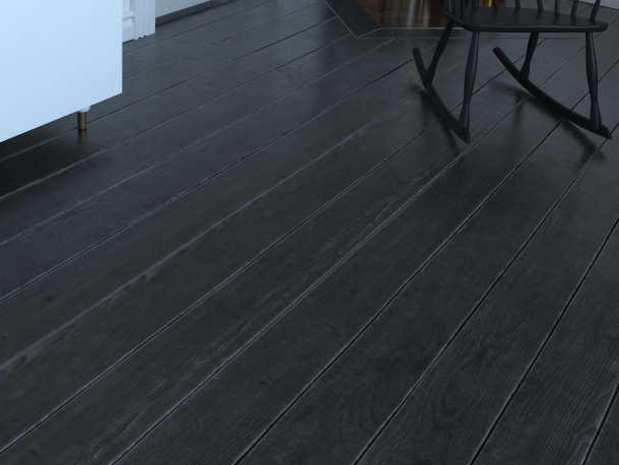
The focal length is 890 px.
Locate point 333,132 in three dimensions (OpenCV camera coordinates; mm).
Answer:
(78, -324, 2907)

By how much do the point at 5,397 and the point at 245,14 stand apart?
2510 mm

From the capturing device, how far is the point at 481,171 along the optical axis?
275 centimetres

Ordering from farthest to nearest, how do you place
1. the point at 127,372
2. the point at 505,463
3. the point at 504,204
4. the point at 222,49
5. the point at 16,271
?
the point at 222,49
the point at 504,204
the point at 16,271
the point at 127,372
the point at 505,463

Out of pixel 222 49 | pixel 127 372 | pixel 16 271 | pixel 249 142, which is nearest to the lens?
pixel 127 372

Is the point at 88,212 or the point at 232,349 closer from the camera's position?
the point at 232,349

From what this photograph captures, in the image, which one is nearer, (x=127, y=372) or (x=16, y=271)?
(x=127, y=372)

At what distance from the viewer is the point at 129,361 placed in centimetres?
188

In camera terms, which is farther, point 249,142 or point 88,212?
point 249,142

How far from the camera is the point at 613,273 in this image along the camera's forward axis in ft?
7.55

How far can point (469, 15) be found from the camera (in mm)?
2940

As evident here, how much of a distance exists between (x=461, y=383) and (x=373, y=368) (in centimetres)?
18

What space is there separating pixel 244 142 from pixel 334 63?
2.73ft

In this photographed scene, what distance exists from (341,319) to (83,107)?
109cm

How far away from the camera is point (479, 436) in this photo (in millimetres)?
1777

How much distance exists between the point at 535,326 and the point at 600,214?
63cm

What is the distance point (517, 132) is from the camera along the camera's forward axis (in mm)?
3023

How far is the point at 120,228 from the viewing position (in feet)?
7.57

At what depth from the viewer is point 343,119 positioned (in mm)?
3003

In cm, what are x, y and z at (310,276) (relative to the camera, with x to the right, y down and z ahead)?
(0, 10, 219)

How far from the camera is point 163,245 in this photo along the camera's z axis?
226 centimetres

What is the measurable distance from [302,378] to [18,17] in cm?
120

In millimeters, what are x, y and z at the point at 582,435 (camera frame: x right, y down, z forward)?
(528, 384, 1798)
